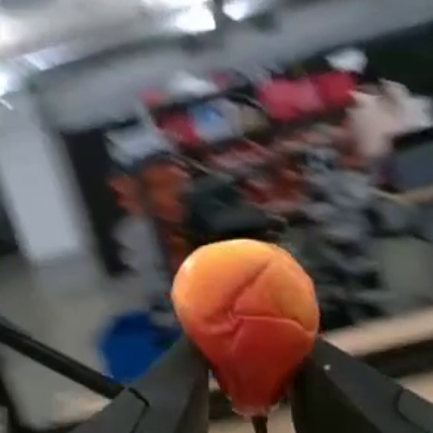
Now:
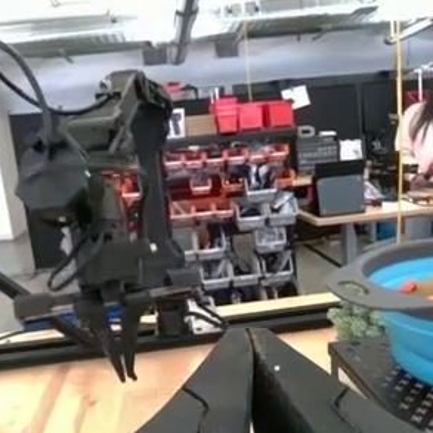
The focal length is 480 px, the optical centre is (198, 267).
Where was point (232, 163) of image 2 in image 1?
[288, 149]
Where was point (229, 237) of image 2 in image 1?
[298, 229]
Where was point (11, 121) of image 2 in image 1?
[65, 142]
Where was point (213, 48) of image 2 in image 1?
[254, 25]
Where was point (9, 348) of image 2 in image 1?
[71, 422]
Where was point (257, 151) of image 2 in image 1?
[314, 131]
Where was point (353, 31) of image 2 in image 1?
out of view
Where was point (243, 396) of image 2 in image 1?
on the gripper
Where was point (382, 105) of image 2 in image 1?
out of view
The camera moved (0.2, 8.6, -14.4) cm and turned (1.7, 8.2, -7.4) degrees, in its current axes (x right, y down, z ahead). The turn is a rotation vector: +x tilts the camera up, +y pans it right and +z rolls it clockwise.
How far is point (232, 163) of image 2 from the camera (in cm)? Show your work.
Match in image 1: (288, 149)
Lens distortion: small
Corrected for the turn = (288, 149) rotated by (-1.7, -8.2, 7.4) degrees = (231, 174)
Parallax in y = 174 - 163 = 11 px
Pixels from centre = 174 - 267 = -93 px
Depth = (focal length × move down - pixels from centre × move ahead) / parallax = (480 × 8.6 - (-93) × (-14.4)) / 11 = (4128 - 1339.2) / 11 = 2788.8 / 11 = 253.5 cm
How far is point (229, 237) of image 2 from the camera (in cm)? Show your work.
Match in image 1: (298, 229)
Lens distortion: small
Corrected for the turn = (298, 229) rotated by (-1.7, -8.2, 7.4) degrees = (231, 252)
Parallax in y = 252 - 237 = 15 px
Pixels from centre = 252 - 267 = -15 px
Depth = (focal length × move down - pixels from centre × move ahead) / parallax = (480 × 8.6 - (-15) × (-14.4)) / 15 = (4128 - 216) / 15 = 3912 / 15 = 260.8 cm
